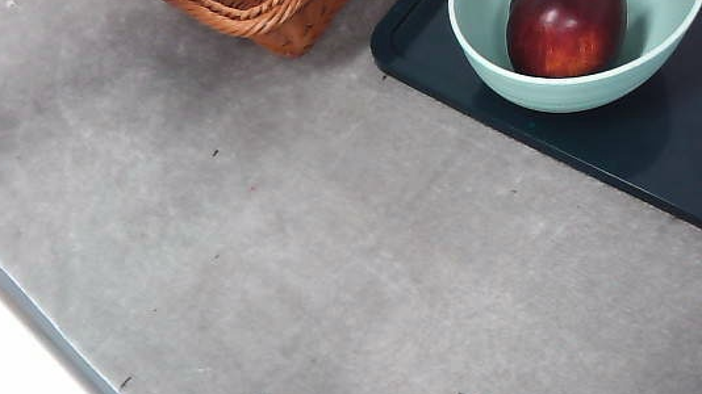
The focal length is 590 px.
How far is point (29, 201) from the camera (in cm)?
43.1
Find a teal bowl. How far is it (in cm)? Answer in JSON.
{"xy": [577, 86], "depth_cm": 27.9}
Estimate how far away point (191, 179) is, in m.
0.395
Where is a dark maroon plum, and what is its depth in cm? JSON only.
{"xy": [567, 17], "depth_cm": 28.9}
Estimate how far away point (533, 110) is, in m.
0.336
